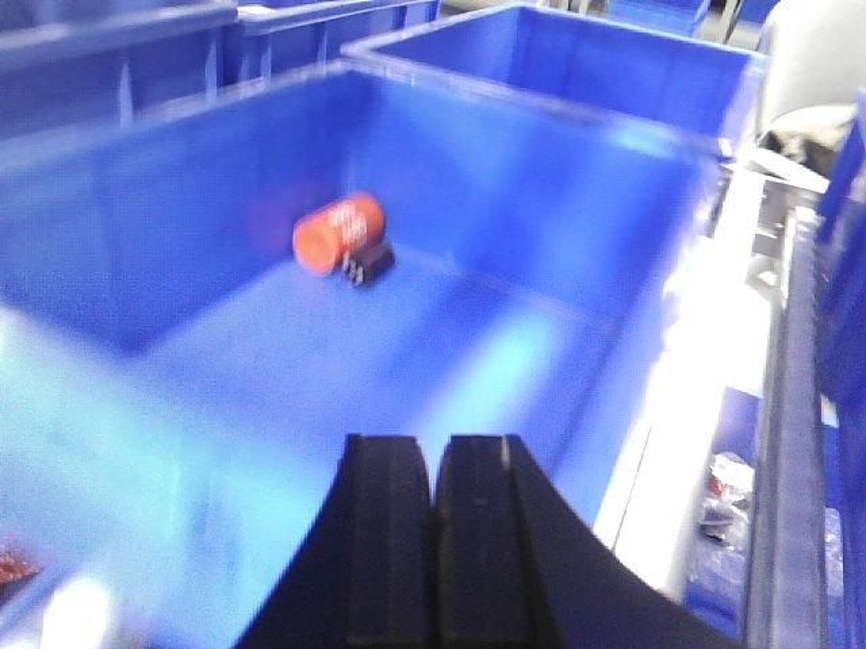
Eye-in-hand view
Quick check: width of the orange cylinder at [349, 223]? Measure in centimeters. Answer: roughly 4.2 cm
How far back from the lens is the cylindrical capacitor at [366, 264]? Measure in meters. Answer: Depth: 0.544 m.
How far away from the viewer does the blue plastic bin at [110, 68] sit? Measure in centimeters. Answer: I'd estimate 50.5 cm.
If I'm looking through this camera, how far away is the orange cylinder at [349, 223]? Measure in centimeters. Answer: Maybe 56.9 cm.
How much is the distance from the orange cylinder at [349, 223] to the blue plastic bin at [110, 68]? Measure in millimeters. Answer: 212 mm
